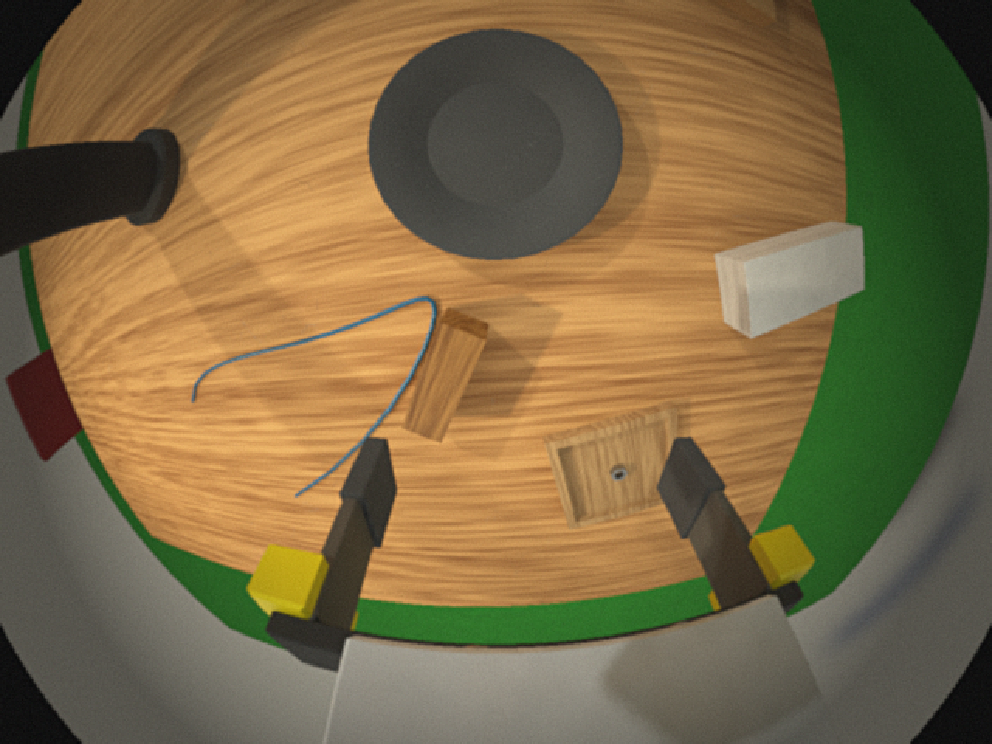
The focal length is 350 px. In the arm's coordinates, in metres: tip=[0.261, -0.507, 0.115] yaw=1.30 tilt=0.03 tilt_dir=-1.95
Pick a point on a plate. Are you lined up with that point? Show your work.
Plate: at (495, 144)
Where the gripper would land: (520, 336)
Error right in the picture ~ -0.019 m
Error up in the picture ~ 0.122 m
Picture right, in the arm's axes = (cos(yaw), sin(yaw)) = (cos(1.30), sin(1.30)) = (0.267, 0.964)
Picture up, in the arm's axes = (-sin(yaw), cos(yaw)) = (-0.964, 0.267)
Move = error right * picture right + error up * picture up = -0.019 * (0.267, 0.964) + 0.122 * (-0.964, 0.267) = (-0.123, 0.014) m
New position = tip + move = (0.261, -0.507) + (-0.123, 0.014) = (0.138, -0.493) m
Distance to move = sqrt((-0.123)**2 + 0.014**2) = 0.124 m
Lined up (within 0.02 m)? 0.124 >= 0.02, so no
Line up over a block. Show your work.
Block: at (445, 374)
Where the gripper would land: (520, 336)
Error right in the picture ~ -0.045 m
Error up in the picture ~ -0.013 m
Picture right, in the arm's axes = (cos(yaw), sin(yaw)) = (cos(1.30), sin(1.30)) = (0.267, 0.964)
Picture up, in the arm's axes = (-sin(yaw), cos(yaw)) = (-0.964, 0.267)
Move = error right * picture right + error up * picture up = -0.045 * (0.267, 0.964) + (-0.013) * (-0.964, 0.267) = (0.001, -0.047) m
New position = tip + move = (0.261, -0.507) + (0.001, -0.047) = (0.262, -0.554) m
Distance to move = sqrt(0.001**2 + (-0.047)**2) = 0.047 m
Lined up to begin with (within 0.02 m)? 0.047 >= 0.02, so no
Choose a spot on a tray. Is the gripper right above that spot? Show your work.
Tray: at (605, 450)
Where the gripper would land: (520, 336)
Error right in the picture ~ 0.073 m
Error up in the picture ~ -0.091 m
Picture right, in the arm's axes = (cos(yaw), sin(yaw)) = (cos(1.30), sin(1.30)) = (0.267, 0.964)
Picture up, in the arm's axes = (-sin(yaw), cos(yaw)) = (-0.964, 0.267)
Move = error right * picture right + error up * picture up = 0.073 * (0.267, 0.964) + (-0.091) * (-0.964, 0.267) = (0.107, 0.046) m
New position = tip + move = (0.261, -0.507) + (0.107, 0.046) = (0.368, -0.461) m
Distance to move = sqrt(0.107**2 + 0.046**2) = 0.116 m
Lined up (within 0.02 m)? 0.116 >= 0.02, so no
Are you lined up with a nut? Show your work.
Nut: at (619, 475)
Where the gripper would land: (520, 336)
Error right in the picture ~ 0.090 m
Error up in the picture ~ -0.116 m
Picture right, in the arm's axes = (cos(yaw), sin(yaw)) = (cos(1.30), sin(1.30)) = (0.267, 0.964)
Picture up, in the arm's axes = (-sin(yaw), cos(yaw)) = (-0.964, 0.267)
Move = error right * picture right + error up * picture up = 0.090 * (0.267, 0.964) + (-0.116) * (-0.964, 0.267) = (0.136, 0.056) m
New position = tip + move = (0.261, -0.507) + (0.136, 0.056) = (0.397, -0.451) m
Distance to move = sqrt(0.136**2 + 0.056**2) = 0.147 m
Lined up (within 0.02 m)? 0.147 >= 0.02, so no
